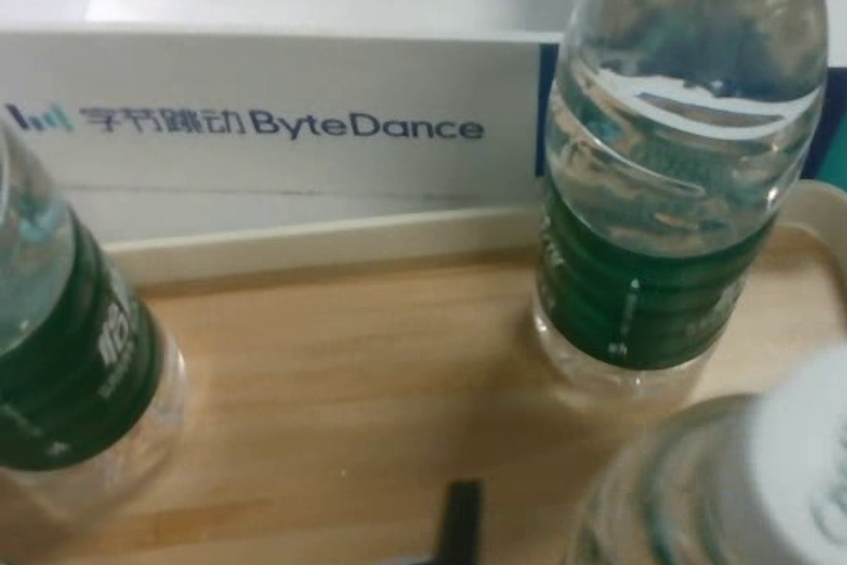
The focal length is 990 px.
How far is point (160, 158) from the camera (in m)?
0.329
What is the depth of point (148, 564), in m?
0.290
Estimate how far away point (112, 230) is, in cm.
34.3
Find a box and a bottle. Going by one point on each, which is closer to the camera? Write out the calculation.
Box: at (206, 87), depth ~ 29.9 cm
Bottle: at (686, 96), depth ~ 19.8 cm
Depths: 19.8 < 29.9
Closer to the camera: bottle
